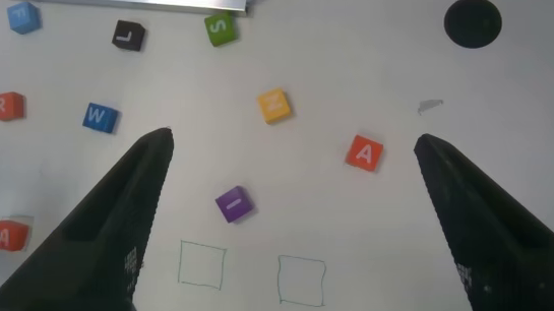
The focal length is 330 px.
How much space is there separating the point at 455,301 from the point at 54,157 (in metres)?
0.479

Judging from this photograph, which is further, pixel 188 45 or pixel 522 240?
pixel 188 45

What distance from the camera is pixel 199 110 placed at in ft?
1.255

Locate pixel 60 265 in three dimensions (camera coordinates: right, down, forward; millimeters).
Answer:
(-47, 24, 70)

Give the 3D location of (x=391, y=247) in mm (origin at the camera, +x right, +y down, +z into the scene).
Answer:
(120, 96, 347)

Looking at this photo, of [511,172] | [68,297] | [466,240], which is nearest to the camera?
[68,297]

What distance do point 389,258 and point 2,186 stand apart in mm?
465

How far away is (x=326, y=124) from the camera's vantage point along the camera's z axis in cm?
36.8

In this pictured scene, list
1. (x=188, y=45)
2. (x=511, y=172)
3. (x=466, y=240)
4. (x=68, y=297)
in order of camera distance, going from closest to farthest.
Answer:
(x=68, y=297) → (x=466, y=240) → (x=511, y=172) → (x=188, y=45)

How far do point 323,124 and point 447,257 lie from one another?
0.188 metres

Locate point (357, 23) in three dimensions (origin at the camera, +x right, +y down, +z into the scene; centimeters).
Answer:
(9.1, -15.0, 37.7)

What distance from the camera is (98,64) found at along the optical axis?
40.1 cm

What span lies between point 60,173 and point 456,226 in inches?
16.90

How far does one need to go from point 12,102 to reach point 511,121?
57.2 cm

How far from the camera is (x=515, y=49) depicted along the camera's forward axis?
14.14 inches

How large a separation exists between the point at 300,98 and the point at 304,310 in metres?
0.230

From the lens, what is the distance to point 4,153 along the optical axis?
1.311 feet

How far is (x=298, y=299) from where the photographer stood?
34.9cm

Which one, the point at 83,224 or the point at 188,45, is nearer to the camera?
the point at 83,224

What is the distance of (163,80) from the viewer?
0.391m

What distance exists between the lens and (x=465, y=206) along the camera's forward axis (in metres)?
0.095

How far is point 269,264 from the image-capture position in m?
0.356

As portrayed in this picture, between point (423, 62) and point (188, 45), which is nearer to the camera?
point (423, 62)
